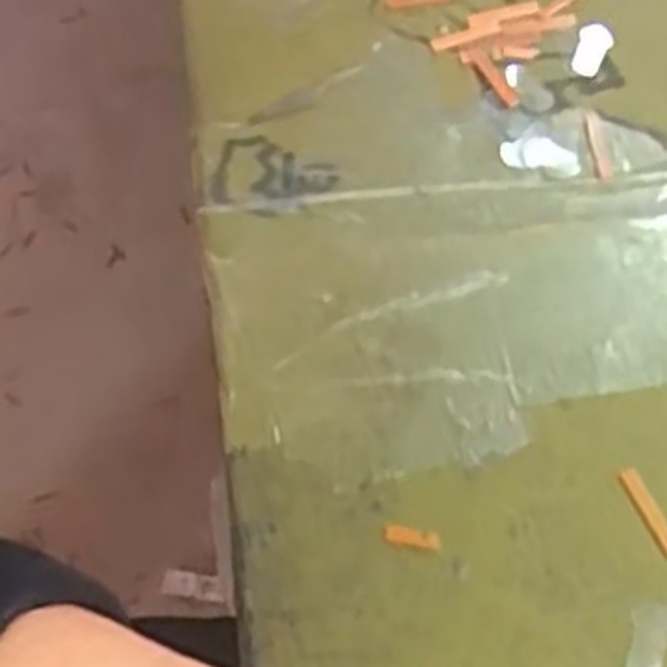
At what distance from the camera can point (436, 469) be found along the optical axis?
26.9 cm

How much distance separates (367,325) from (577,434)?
5.7cm

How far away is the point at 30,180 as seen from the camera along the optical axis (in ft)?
4.22

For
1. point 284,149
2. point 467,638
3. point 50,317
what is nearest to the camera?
point 467,638

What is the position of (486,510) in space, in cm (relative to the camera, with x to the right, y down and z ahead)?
(3.4, 4.0, 26.3)

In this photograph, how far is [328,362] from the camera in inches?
11.01

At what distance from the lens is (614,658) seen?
0.24 m

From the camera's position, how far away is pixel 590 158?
0.31 meters

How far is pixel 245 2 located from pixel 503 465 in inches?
6.16

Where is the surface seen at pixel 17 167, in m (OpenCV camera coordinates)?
(-0.341, -0.180, 1.299)

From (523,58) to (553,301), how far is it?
0.08 metres

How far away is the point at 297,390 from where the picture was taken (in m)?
0.28

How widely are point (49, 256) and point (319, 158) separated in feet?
3.14

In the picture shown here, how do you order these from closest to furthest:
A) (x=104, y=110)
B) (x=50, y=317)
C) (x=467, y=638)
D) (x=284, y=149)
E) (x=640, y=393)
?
(x=467, y=638) < (x=640, y=393) < (x=284, y=149) < (x=50, y=317) < (x=104, y=110)

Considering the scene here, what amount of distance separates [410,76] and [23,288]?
937 millimetres

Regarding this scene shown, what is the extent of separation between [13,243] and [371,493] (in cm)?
103.1

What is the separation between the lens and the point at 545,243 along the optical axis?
297 mm

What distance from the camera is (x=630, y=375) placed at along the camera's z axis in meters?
0.28

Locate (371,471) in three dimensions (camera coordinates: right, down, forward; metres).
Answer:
(0.009, 0.031, 0.267)

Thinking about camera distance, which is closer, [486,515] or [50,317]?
[486,515]

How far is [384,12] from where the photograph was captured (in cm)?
33.5

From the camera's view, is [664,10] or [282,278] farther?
[664,10]

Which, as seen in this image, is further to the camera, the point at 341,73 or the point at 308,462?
the point at 341,73
